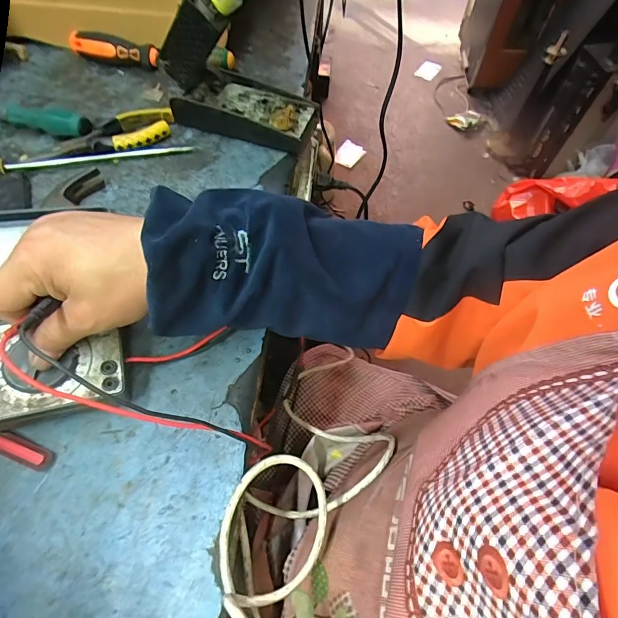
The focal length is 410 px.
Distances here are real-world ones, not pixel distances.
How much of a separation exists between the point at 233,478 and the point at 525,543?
0.694 feet

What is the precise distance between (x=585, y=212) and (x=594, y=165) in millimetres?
1546

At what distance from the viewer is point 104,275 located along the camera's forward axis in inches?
10.05

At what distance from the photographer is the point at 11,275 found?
9.87 inches

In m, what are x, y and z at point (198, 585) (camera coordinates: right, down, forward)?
(-0.074, 0.186, 0.275)

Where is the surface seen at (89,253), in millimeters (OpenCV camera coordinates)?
(-135, -34, 252)

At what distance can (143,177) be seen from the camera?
0.446 metres

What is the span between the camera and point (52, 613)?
0.877 feet

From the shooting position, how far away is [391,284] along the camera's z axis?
313mm

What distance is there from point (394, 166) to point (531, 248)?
1416 mm

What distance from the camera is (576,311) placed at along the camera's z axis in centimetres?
21.6

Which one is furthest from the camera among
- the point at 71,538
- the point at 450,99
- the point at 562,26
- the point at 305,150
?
the point at 450,99

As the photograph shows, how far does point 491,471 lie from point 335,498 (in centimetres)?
20.4

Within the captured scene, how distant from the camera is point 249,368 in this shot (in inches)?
13.81

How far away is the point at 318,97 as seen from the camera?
1.623 meters

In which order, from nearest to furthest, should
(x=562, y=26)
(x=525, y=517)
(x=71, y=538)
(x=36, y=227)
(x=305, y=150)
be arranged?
(x=525, y=517)
(x=36, y=227)
(x=71, y=538)
(x=305, y=150)
(x=562, y=26)

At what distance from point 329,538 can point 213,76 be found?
1.629ft

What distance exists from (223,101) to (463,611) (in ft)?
1.714

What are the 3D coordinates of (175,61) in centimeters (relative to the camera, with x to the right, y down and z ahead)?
(-14.3, -26.6, 43.8)

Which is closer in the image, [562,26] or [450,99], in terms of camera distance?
[562,26]

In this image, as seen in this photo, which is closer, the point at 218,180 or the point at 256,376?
the point at 256,376

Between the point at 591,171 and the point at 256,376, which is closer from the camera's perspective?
the point at 256,376

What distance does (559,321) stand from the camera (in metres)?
0.222
